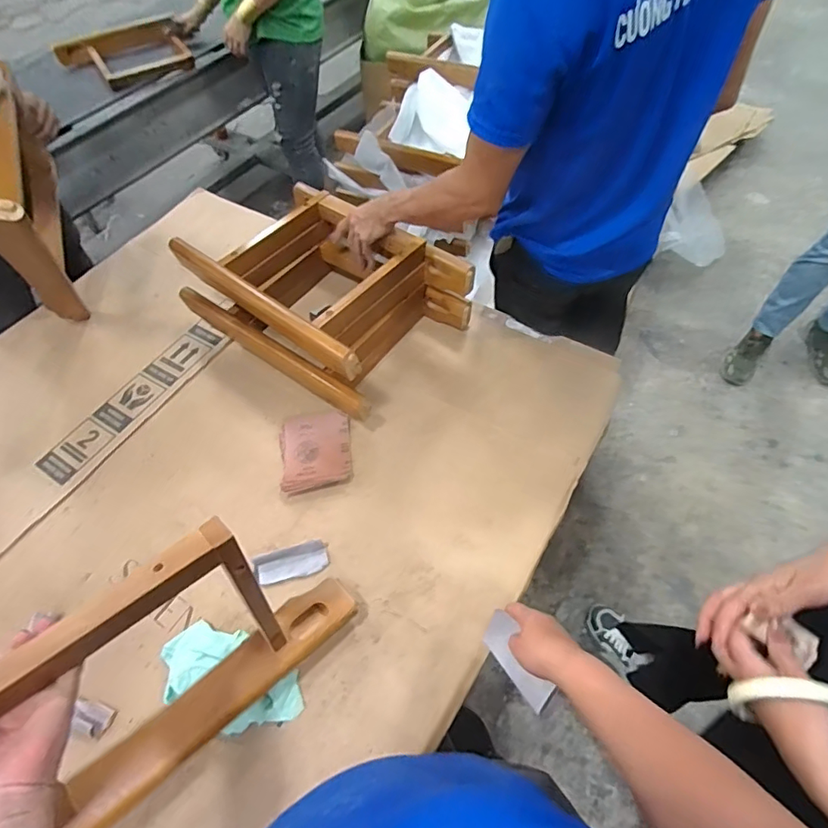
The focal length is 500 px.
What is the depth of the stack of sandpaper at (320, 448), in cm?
89.7
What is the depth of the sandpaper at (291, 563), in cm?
78.6
